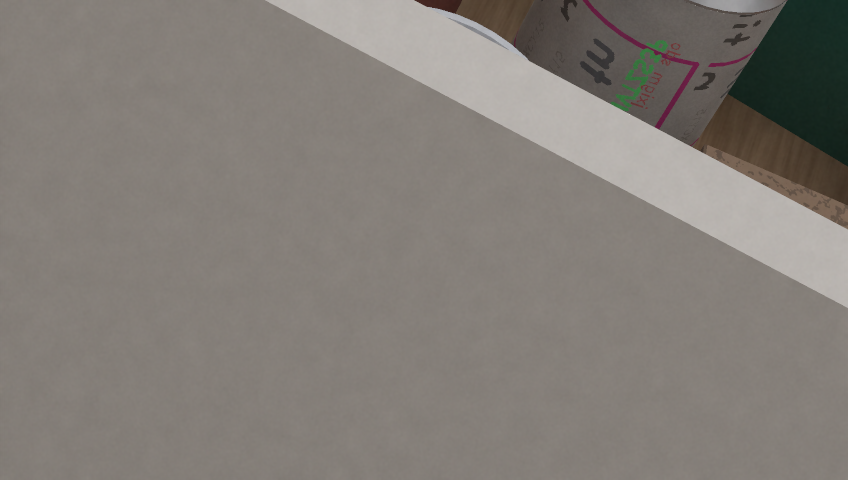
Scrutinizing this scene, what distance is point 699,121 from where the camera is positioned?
0.788 m

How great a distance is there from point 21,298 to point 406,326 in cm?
8.3

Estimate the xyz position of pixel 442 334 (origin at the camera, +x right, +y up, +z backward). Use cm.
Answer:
(0.4, -1.8, -43.6)

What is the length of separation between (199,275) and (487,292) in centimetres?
5.9

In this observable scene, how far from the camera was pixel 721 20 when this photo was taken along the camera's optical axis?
0.745 m

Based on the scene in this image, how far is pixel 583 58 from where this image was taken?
76.8 cm

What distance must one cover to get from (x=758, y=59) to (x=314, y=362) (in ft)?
1.520

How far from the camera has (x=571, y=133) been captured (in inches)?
16.02

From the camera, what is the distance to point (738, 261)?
15.90 inches

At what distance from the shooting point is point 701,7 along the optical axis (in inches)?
29.13

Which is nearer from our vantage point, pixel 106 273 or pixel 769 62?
pixel 106 273

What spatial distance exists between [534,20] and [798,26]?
128 mm

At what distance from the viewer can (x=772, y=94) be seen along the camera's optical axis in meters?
0.886

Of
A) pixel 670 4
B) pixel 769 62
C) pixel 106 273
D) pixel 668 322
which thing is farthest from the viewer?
pixel 769 62

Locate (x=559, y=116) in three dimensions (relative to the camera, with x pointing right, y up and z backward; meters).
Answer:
(0.024, 0.022, -0.409)

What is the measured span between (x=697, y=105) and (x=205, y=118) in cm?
38.0

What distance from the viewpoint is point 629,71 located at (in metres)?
0.762

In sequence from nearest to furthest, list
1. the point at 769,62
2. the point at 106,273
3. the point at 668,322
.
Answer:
1. the point at 668,322
2. the point at 106,273
3. the point at 769,62

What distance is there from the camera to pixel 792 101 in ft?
2.902

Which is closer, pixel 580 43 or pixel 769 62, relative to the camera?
pixel 580 43

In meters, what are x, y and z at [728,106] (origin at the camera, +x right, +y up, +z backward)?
(0.117, 0.051, -0.889)

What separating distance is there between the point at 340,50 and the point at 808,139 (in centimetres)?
51.6
